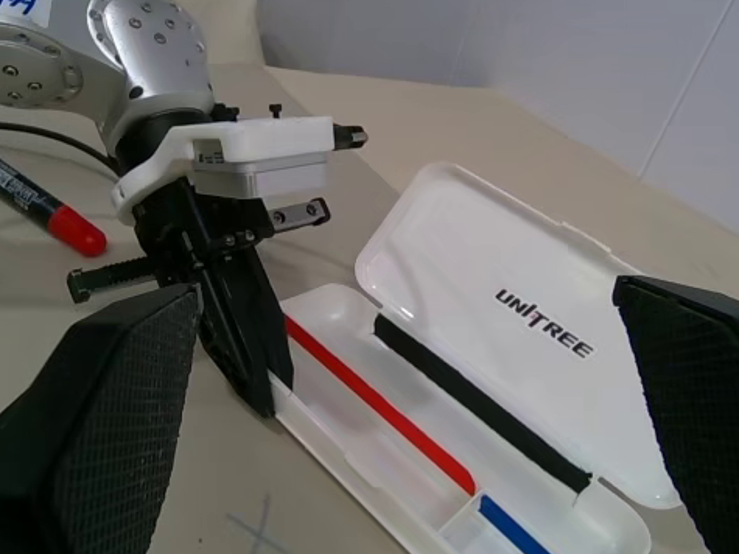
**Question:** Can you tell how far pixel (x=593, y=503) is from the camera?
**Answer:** 28.8 centimeters

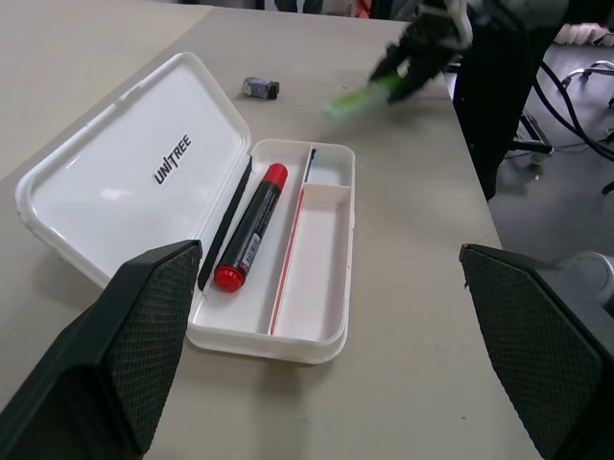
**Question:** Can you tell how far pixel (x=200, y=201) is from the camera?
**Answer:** 23.5 centimeters

